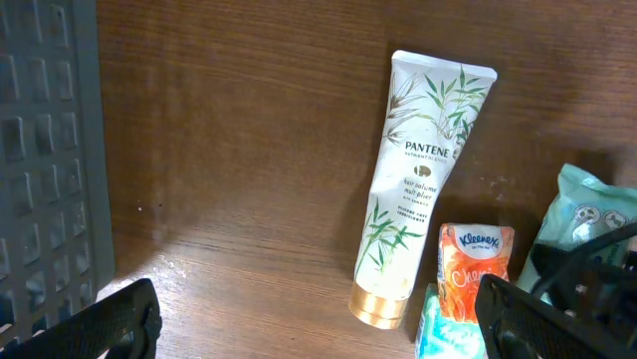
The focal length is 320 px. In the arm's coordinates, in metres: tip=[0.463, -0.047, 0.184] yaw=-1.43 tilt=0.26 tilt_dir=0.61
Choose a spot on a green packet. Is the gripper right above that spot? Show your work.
Green packet: pixel (593, 205)
Going straight down, the gripper lands at: (345, 171)
Error right in the image ~ 0.173 m
Error up in the image ~ -0.009 m
Image right, in the arm's axes = (cos(yaw), sin(yaw)) = (cos(-1.43), sin(-1.43)) = (0.140, -0.990)
Image up, in the arm's axes = (-sin(yaw), cos(yaw)) = (0.990, 0.140)
Move = error right * image right + error up * image up = 0.173 * (0.140, -0.990) + (-0.009) * (0.990, 0.140) = (0.015, -0.173) m
Goal = tip + move = (0.463, -0.047) + (0.015, -0.173) = (0.478, -0.220) m
Length of the move = sqrt(0.015**2 + (-0.173)**2) = 0.174 m
Lined up (within 0.02 m)? 0.174 >= 0.02, so no
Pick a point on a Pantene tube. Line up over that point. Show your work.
Pantene tube: pixel (439, 90)
Going straight down, the gripper lands at: (345, 171)
Error right in the image ~ 0.068 m
Error up in the image ~ 0.066 m
Image right, in the arm's axes = (cos(yaw), sin(yaw)) = (cos(-1.43), sin(-1.43)) = (0.140, -0.990)
Image up, in the arm's axes = (-sin(yaw), cos(yaw)) = (0.990, 0.140)
Move = error right * image right + error up * image up = 0.068 * (0.140, -0.990) + 0.066 * (0.990, 0.140) = (0.075, -0.058) m
Goal = tip + move = (0.463, -0.047) + (0.075, -0.058) = (0.538, -0.105) m
Length of the move = sqrt(0.075**2 + (-0.058)**2) = 0.095 m
Lined up to begin with (within 0.02 m)? 0.095 >= 0.02, so no
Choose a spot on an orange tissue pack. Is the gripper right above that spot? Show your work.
Orange tissue pack: pixel (474, 244)
Going straight down, the gripper lands at: (345, 171)
Error right in the image ~ 0.103 m
Error up in the image ~ -0.049 m
Image right, in the arm's axes = (cos(yaw), sin(yaw)) = (cos(-1.43), sin(-1.43)) = (0.140, -0.990)
Image up, in the arm's axes = (-sin(yaw), cos(yaw)) = (0.990, 0.140)
Move = error right * image right + error up * image up = 0.103 * (0.140, -0.990) + (-0.049) * (0.990, 0.140) = (-0.034, -0.109) m
Goal = tip + move = (0.463, -0.047) + (-0.034, -0.109) = (0.429, -0.156) m
Length of the move = sqrt((-0.034)**2 + (-0.109)**2) = 0.114 m
Lined up (within 0.02 m)? 0.114 >= 0.02, so no
